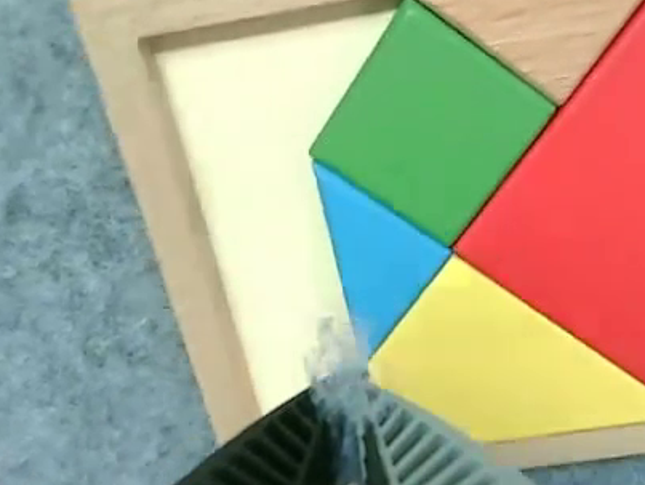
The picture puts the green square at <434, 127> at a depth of 13.9 cm.
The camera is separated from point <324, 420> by 11.7 cm.
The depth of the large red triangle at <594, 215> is 14.2 cm.
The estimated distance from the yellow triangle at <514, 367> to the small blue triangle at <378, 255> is 4.0 cm.
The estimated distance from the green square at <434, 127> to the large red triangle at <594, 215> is 3.7 cm.
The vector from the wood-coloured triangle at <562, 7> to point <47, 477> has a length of 16.4 cm.
